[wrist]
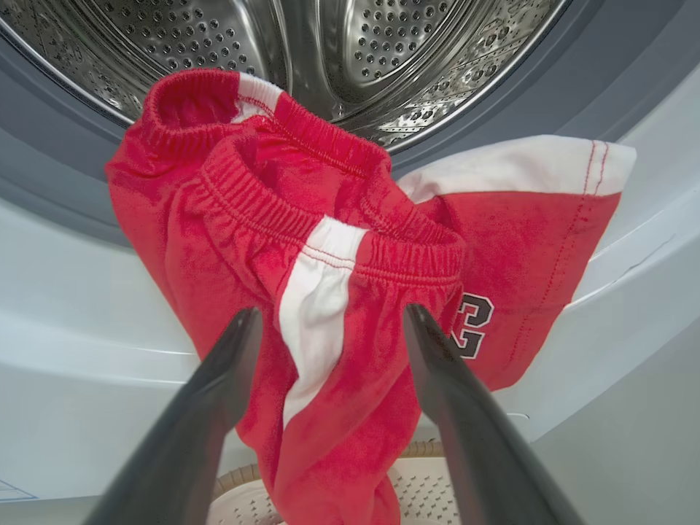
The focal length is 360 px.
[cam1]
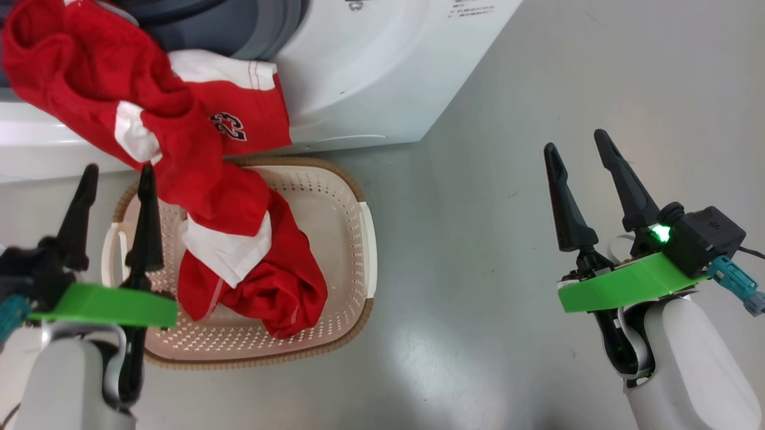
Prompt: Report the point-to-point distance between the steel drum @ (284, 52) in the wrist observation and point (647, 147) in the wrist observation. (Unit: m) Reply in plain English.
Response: Estimated: 0.398 metres.

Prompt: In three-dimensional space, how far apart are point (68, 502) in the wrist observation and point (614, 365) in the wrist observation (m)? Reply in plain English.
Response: Around 0.527 metres.

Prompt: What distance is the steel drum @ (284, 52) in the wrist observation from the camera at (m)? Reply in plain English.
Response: The depth is 0.426 metres.

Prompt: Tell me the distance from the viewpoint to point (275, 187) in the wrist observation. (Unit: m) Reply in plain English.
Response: Around 0.145 metres.

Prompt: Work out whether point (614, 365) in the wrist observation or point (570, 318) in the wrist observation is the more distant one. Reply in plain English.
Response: It would be point (614, 365) in the wrist observation.

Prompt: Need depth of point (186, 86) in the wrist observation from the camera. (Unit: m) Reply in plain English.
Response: It's roughly 0.155 metres from the lens.

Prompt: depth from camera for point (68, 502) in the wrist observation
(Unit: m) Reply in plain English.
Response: Roughly 0.342 metres.

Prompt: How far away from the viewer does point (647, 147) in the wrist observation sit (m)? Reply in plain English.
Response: 0.162 metres.

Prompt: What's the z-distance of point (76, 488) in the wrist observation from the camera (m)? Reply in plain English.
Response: The camera is 0.321 metres from point (76, 488) in the wrist observation.

